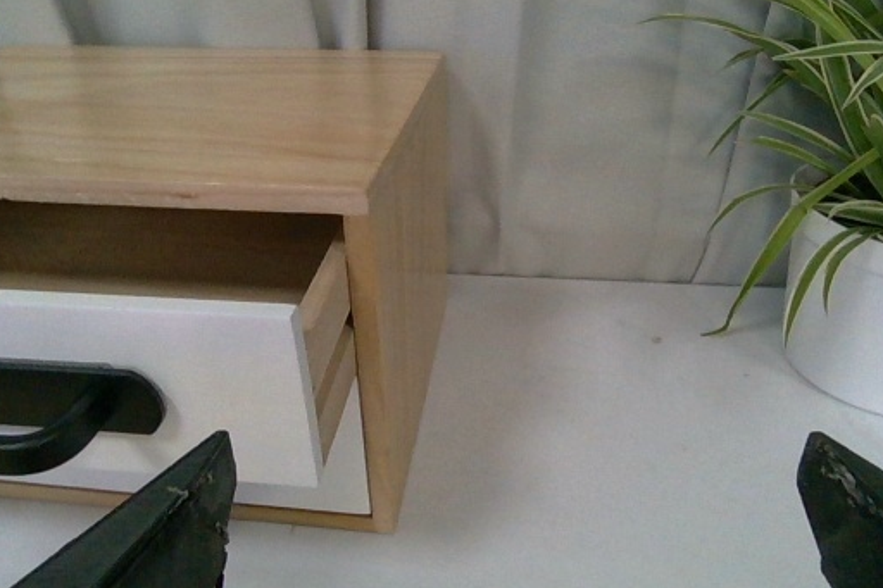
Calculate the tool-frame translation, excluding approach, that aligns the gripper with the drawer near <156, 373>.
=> 11.0 centimeters to the left, 7.3 centimeters down
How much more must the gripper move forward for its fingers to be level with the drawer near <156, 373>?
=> 11.7 centimeters
